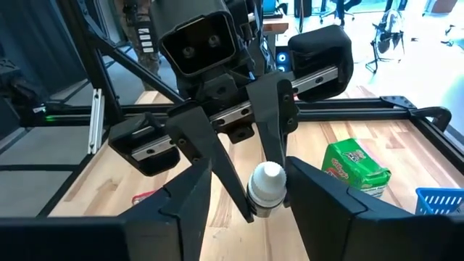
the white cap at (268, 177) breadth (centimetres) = 1.8
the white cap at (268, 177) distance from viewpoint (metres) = 0.102
